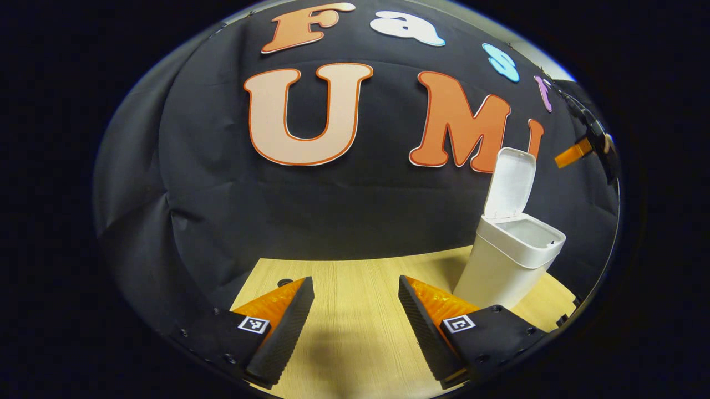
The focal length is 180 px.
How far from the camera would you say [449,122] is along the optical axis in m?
0.394

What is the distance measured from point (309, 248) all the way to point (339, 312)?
26.2 cm

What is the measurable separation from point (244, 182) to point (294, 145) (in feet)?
0.635

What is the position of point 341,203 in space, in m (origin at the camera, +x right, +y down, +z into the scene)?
(-0.032, -0.005, 0.501)

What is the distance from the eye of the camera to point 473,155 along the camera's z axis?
45.5 centimetres

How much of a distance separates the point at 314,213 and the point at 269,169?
193 millimetres

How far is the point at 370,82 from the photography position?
33.9 cm

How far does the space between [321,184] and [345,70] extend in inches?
13.87

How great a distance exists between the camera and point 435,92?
1.137ft

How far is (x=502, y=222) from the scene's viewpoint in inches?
13.91

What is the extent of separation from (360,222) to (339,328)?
36.1 centimetres

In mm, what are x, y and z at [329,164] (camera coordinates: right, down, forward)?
(-62, -116, 444)

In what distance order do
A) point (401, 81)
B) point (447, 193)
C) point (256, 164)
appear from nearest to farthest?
point (401, 81) < point (256, 164) < point (447, 193)

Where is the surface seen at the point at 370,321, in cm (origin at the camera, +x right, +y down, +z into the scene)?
(4.7, 36.0, 38.2)

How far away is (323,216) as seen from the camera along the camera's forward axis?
1.693 feet

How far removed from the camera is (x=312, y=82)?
1.080ft

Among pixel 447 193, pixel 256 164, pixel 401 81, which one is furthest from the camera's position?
pixel 447 193

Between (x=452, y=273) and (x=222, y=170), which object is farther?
(x=452, y=273)

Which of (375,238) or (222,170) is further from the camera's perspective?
(375,238)

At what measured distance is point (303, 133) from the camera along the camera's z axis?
0.393 m

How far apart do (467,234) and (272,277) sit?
2.631ft

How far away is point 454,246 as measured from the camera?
665mm
